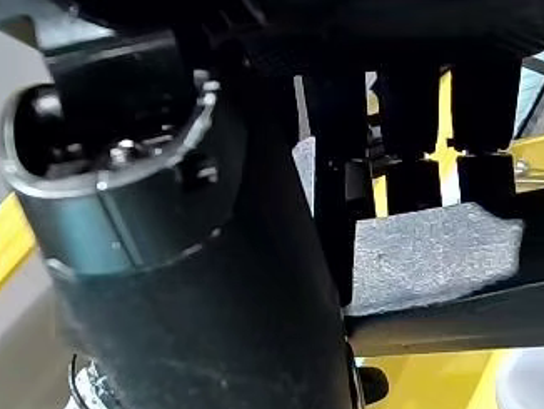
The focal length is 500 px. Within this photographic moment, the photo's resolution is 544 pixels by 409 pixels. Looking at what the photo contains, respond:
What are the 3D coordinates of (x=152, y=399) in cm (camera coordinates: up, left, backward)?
(-2.8, 1.7, -7.6)

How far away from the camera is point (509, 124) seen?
0.355ft

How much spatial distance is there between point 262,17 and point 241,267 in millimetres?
32

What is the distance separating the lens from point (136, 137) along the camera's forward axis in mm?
64

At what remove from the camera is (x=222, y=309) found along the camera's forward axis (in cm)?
6.9

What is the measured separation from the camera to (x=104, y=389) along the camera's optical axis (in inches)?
14.29

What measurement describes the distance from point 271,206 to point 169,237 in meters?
0.015

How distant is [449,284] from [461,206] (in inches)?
0.73

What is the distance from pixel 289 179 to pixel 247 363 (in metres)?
0.027

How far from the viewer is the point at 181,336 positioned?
7.0 cm

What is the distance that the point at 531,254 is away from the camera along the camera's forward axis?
0.091 meters

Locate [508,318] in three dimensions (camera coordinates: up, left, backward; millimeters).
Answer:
(-23, -47, -96)

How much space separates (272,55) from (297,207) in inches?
0.88

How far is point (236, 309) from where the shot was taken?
0.070m

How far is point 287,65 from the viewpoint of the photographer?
2.85 inches

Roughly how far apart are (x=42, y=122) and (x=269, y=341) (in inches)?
1.61

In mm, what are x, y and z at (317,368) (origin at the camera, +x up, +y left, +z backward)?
(-26, -8, -80)

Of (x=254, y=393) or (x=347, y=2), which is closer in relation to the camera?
(x=347, y=2)

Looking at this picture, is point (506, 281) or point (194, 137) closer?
point (194, 137)

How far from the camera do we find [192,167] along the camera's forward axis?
6.0cm
